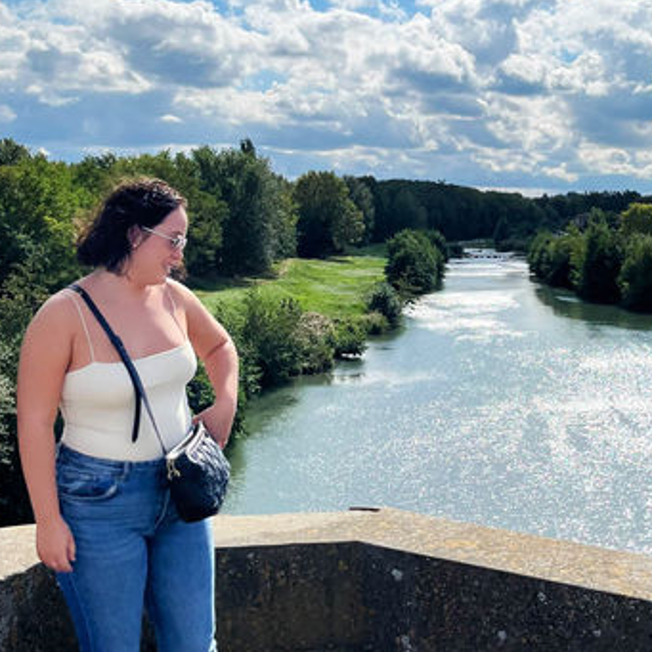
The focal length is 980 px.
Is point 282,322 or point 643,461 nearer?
point 643,461

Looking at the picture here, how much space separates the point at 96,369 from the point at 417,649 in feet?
5.59

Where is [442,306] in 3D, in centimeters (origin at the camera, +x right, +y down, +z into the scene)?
(931, -153, 7731)

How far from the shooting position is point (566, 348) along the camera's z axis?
51.7 meters

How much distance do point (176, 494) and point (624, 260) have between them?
252 feet

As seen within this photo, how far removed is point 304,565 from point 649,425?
110 ft

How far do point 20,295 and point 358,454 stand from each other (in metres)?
13.1

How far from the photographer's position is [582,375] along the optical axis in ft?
145

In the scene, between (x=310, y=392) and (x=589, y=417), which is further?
(x=310, y=392)

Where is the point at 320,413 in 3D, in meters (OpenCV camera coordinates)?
(-0.20, 3.45, 38.88)

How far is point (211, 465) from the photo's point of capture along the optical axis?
3452 millimetres

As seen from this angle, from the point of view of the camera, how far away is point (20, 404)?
10.7 feet

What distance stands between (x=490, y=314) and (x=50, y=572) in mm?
66559

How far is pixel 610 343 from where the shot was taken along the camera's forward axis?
179ft

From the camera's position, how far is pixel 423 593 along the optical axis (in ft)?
12.7

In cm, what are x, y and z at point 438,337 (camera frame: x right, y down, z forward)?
(672, 67, 5774)

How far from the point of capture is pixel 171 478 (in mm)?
3412

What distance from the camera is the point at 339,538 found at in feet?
13.5

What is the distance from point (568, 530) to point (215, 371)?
2304 centimetres

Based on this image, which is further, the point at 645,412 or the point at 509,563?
the point at 645,412

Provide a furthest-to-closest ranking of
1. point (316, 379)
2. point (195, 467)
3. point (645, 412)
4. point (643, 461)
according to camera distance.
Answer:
point (316, 379), point (645, 412), point (643, 461), point (195, 467)

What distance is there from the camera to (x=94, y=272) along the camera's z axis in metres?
3.52

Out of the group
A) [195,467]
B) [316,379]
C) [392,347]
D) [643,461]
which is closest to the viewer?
[195,467]
